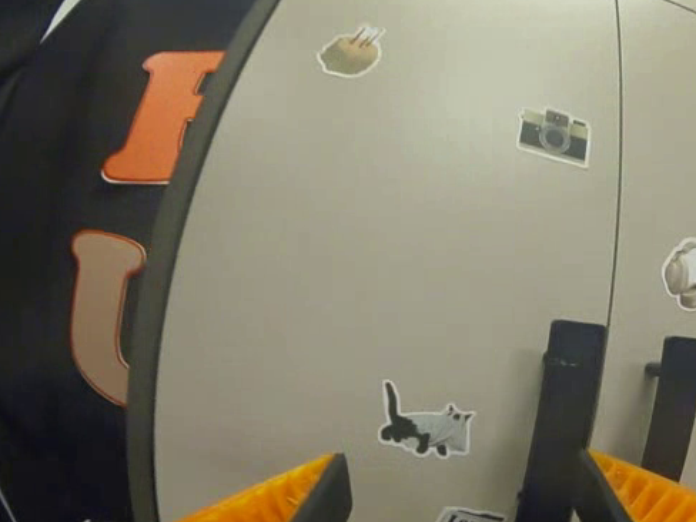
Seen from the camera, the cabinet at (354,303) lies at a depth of 0.256 m.
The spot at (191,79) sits 0.787 m from the camera.
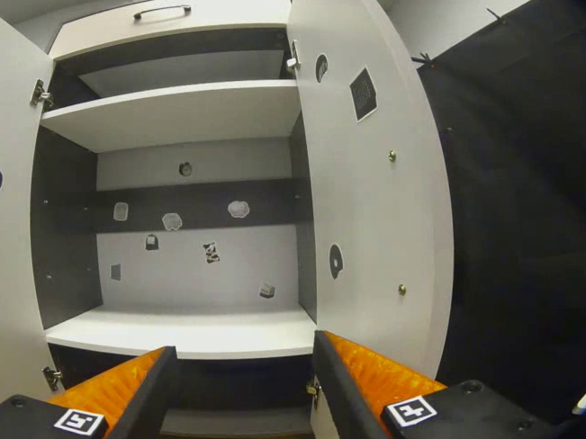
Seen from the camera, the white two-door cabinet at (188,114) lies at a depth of 0.456 m.
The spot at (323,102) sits 0.316 m from the camera.
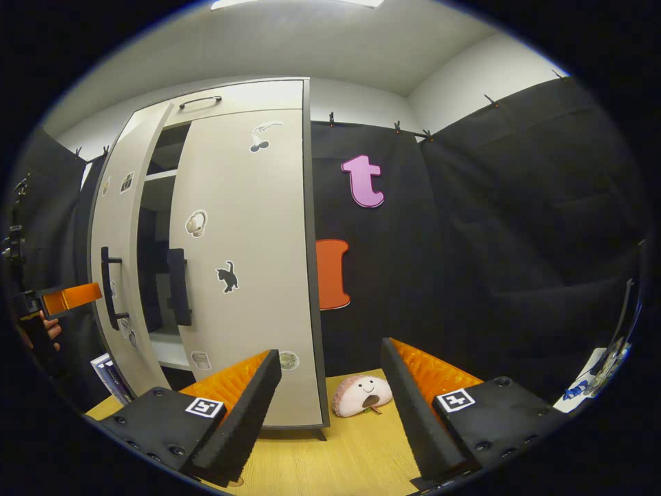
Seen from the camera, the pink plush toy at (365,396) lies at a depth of 0.643 m.
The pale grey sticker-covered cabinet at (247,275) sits 0.328 m from the camera.
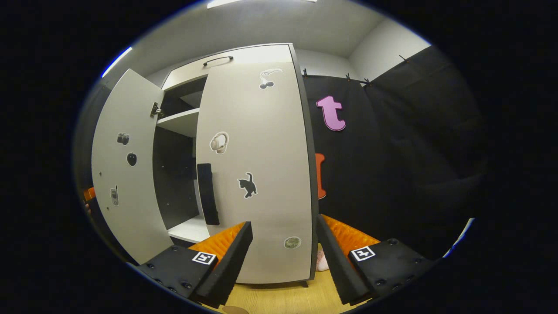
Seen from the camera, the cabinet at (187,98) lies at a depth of 0.446 m.
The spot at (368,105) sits 0.786 m from the camera.
